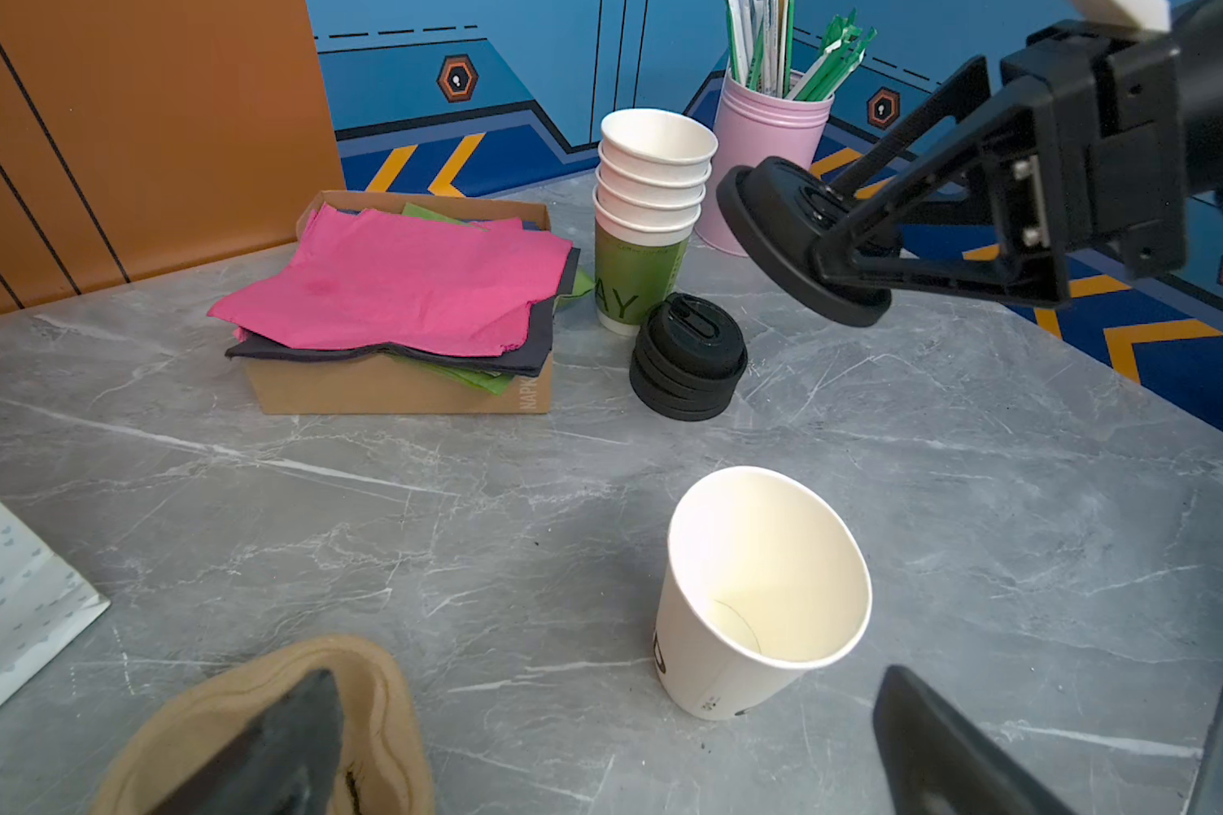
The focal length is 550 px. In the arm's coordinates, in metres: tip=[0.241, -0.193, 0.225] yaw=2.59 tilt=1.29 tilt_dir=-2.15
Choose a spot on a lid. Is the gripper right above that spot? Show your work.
Lid: at (779, 238)
Going straight down, the gripper lands: below the picture
Gap right in the picture ≈ 0.071 m
Gap up in the picture ≈ 0.165 m
Picture right, in the arm's axes = (cos(yaw), sin(yaw)) = (cos(2.59), sin(2.59)) = (-0.852, 0.524)
Picture up, in the arm's axes = (-sin(yaw), cos(yaw)) = (-0.524, -0.852)
Move = gap right × picture right + gap up × picture up = 0.071 × (-0.852, 0.524) + 0.165 × (-0.524, -0.852) = (-0.147, -0.103) m
New position = tip + move = (0.241, -0.193) + (-0.147, -0.103) = (0.094, -0.296) m
Length of the move = √((-0.147)² + (-0.103)²) = 0.179 m
Lined up (within 0.02 m)? 0.179 ≥ 0.02, so no
